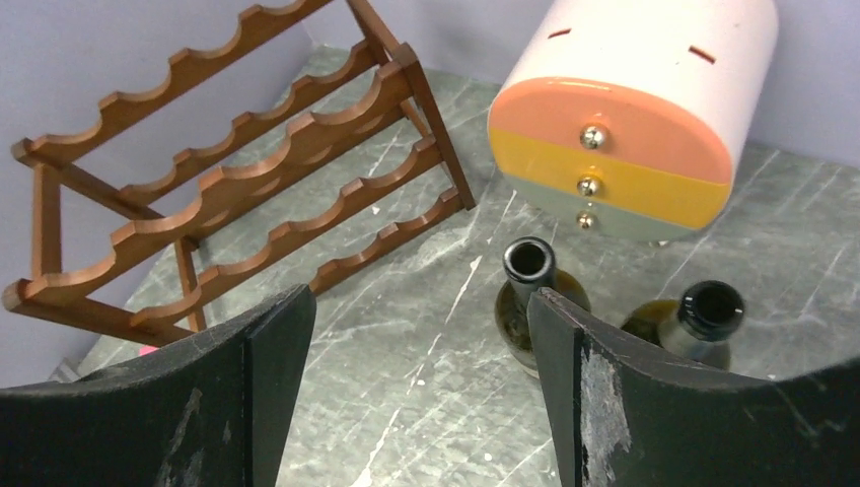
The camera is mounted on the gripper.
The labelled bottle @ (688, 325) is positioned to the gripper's right.
